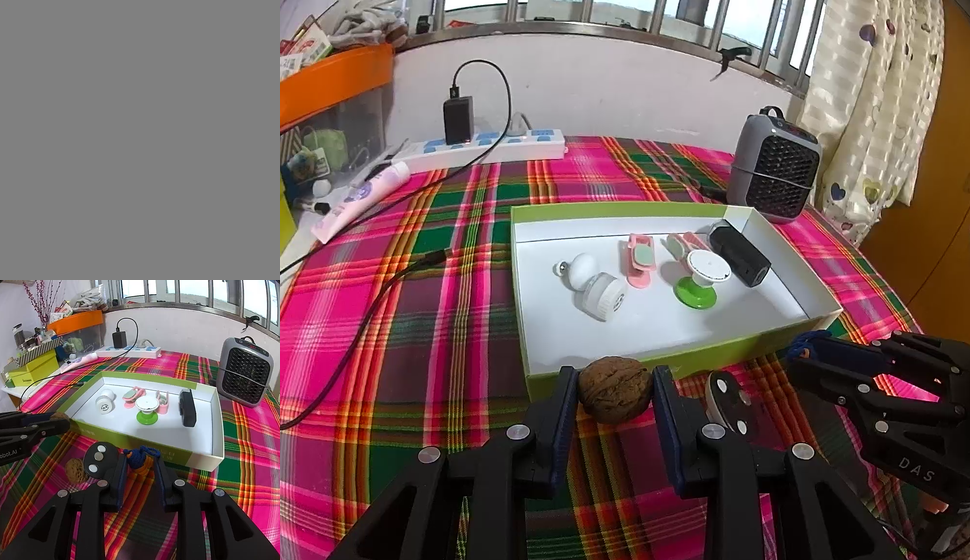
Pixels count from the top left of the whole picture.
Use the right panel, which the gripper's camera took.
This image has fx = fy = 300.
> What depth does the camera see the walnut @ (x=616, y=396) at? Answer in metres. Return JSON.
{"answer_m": 0.103}
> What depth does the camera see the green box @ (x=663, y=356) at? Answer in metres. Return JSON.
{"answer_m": 0.140}
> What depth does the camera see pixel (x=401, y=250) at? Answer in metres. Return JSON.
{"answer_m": 0.207}
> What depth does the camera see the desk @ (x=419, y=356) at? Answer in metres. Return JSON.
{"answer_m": 0.147}
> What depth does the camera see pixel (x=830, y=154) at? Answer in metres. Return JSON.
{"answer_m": 0.615}
